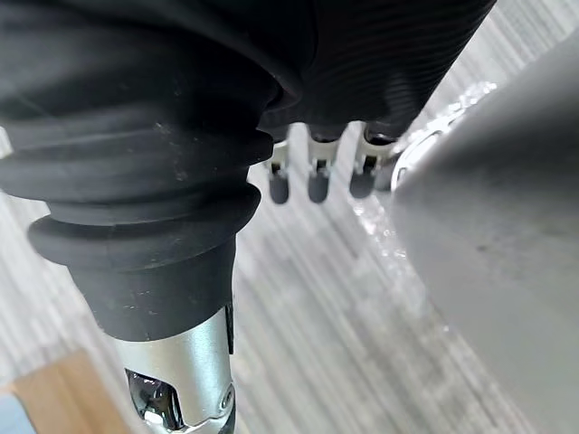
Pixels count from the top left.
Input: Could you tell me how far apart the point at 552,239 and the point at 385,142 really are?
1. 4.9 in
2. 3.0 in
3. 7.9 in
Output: 2.
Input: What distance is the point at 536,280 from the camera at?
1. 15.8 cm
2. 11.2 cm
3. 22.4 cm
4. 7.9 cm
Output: 2.
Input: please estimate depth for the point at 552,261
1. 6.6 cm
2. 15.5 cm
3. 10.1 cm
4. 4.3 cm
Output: 3.
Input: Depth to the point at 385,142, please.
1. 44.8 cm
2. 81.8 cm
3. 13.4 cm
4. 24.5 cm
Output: 3.
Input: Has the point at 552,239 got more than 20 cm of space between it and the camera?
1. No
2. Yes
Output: 1.
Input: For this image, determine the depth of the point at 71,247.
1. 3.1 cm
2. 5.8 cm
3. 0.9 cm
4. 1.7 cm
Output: 2.
